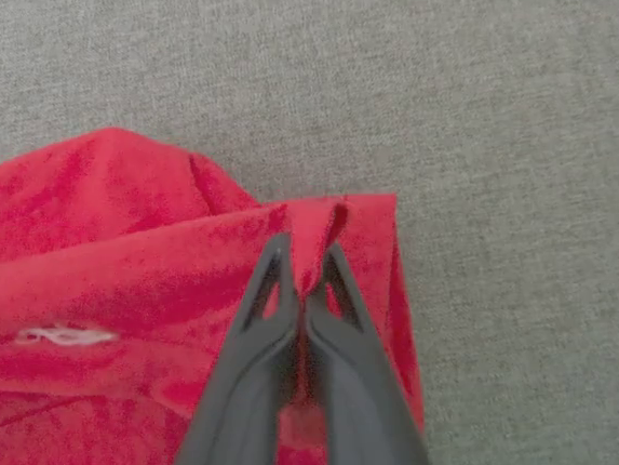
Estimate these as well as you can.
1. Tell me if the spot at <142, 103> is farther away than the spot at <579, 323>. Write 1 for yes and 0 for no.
1
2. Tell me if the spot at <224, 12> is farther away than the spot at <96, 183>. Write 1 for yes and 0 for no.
1
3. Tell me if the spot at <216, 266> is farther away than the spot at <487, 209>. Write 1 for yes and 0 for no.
0
